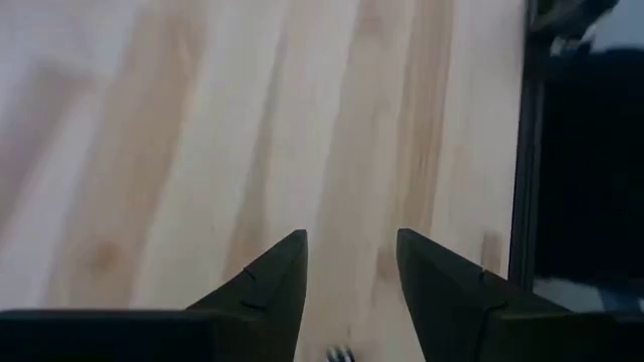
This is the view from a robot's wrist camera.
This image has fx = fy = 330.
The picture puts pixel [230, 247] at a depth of 7.6 in.
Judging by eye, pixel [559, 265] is 9.5 in from the camera.
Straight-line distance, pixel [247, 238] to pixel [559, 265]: 9.0 in.
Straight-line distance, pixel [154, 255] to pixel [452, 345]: 6.6 in.
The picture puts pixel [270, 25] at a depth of 8.7 in.
